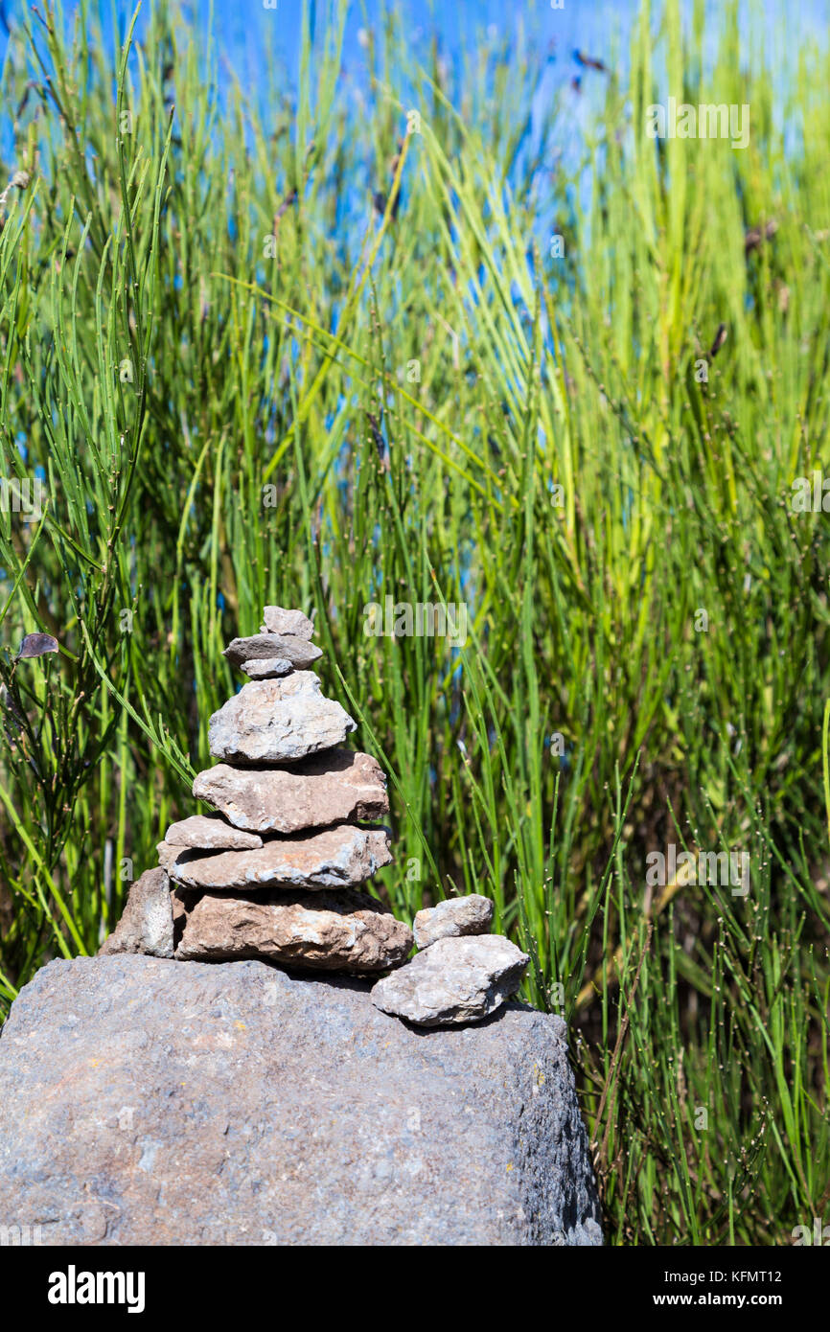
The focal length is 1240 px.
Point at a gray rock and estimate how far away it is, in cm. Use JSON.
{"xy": [296, 931], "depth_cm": 70.9}
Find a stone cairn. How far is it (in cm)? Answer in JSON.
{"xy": [307, 854], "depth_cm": 71.6}
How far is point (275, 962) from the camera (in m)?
0.74
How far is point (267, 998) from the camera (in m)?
0.71
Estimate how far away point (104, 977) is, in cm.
72.7
